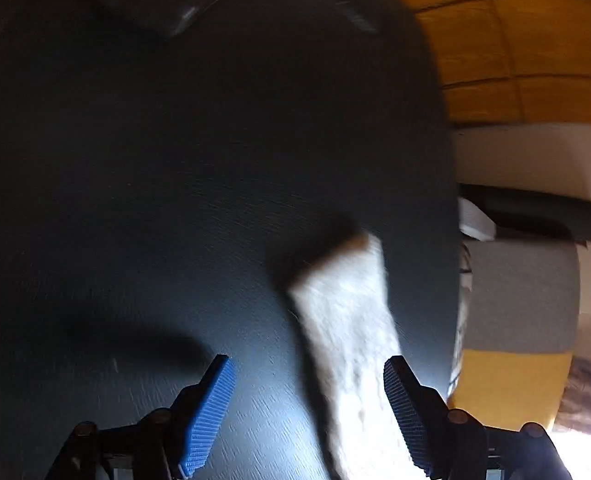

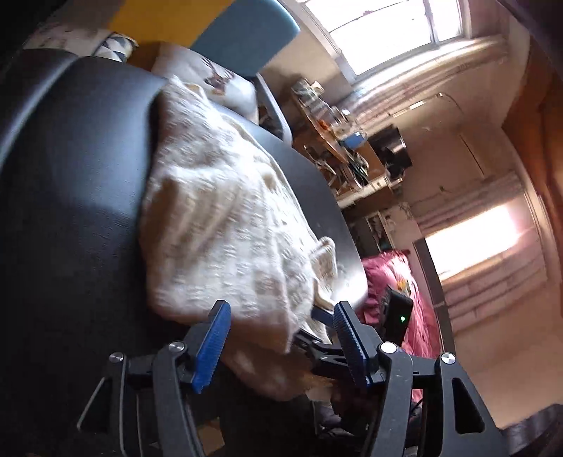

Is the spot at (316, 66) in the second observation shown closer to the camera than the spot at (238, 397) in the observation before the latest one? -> no
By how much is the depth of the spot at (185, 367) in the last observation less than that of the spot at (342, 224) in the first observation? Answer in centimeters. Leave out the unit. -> 13.5
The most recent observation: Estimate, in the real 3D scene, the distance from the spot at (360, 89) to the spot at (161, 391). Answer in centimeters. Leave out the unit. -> 193.5
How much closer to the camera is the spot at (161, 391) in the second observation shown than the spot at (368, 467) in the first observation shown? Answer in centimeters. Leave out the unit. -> 16.7
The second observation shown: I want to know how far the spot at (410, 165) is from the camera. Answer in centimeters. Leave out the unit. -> 209.3
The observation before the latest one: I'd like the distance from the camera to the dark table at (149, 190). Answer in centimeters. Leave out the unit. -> 11.0
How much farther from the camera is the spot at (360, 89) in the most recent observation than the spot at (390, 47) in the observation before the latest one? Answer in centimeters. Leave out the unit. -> 99.9
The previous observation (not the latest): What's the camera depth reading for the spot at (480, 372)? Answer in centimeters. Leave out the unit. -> 71.2
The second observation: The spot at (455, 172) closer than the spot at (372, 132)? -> no
